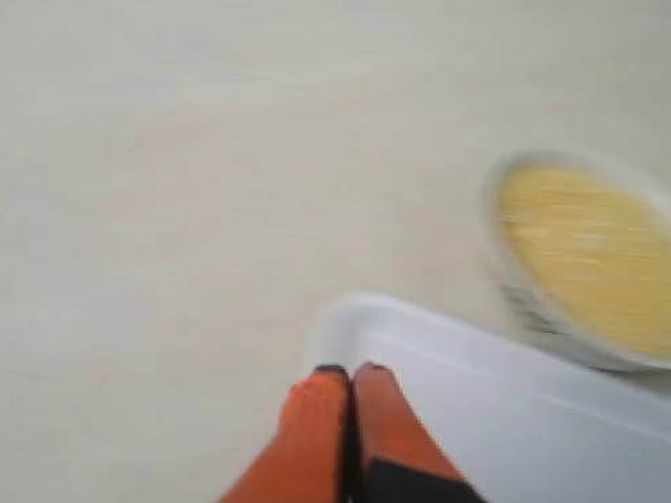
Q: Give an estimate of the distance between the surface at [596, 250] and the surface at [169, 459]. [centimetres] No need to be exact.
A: 22
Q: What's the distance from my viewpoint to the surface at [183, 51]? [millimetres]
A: 394
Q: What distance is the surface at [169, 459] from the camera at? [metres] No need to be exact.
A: 0.27
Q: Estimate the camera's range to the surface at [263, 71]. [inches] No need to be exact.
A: 16
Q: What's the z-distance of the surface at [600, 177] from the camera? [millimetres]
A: 348
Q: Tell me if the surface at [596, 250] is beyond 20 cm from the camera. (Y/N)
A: Y
